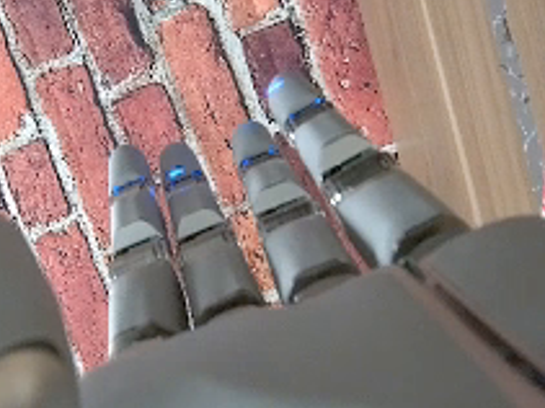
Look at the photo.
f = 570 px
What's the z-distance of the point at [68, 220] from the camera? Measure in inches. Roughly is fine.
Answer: approx. 23 in
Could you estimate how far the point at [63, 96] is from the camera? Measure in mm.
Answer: approx. 564 mm
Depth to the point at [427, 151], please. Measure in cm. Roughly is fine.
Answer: approx. 48 cm
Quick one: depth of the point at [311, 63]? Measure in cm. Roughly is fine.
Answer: approx. 57 cm
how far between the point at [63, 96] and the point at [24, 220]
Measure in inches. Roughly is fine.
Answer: approx. 5 in
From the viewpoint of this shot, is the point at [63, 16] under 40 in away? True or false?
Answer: true
